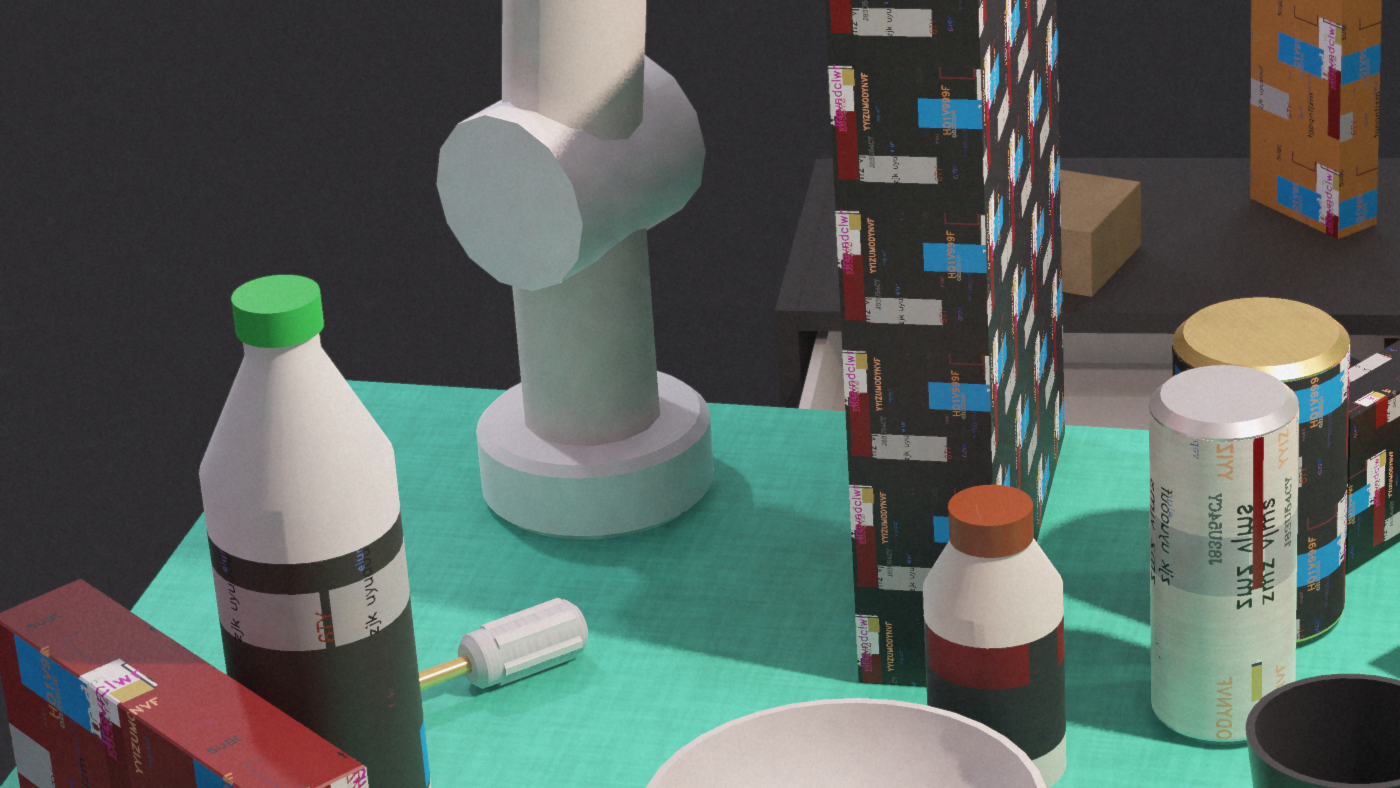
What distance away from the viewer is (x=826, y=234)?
109.62 inches

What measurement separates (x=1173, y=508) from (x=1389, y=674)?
135 millimetres

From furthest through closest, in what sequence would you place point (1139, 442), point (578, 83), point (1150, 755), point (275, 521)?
point (1139, 442) > point (578, 83) > point (1150, 755) > point (275, 521)

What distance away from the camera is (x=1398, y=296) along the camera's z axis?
2.635 metres

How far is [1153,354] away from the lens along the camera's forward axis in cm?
276.5

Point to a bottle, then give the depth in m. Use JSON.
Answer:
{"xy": [998, 626], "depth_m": 1.328}

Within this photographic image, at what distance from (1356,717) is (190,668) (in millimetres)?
400

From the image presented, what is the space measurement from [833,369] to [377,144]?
1580mm

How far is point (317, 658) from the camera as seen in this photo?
1.305 meters

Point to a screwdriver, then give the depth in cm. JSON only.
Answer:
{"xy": [515, 646], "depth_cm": 144.4}

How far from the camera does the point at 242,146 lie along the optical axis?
425.1 cm

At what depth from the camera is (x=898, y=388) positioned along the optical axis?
1.375 metres

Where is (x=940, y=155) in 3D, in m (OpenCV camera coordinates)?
(0.085, -0.084, 1.329)

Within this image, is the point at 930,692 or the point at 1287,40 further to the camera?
the point at 1287,40

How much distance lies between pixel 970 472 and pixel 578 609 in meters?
0.174

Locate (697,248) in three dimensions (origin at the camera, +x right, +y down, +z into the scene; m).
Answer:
(-0.003, -0.152, 3.935)

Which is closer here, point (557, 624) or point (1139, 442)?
point (557, 624)

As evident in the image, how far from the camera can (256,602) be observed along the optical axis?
1299mm

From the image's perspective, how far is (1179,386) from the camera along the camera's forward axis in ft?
4.431
